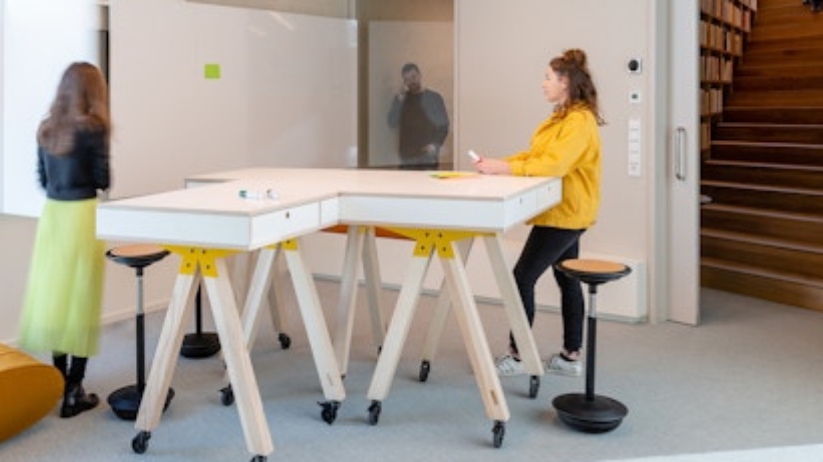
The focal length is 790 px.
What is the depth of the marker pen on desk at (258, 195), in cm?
316.0
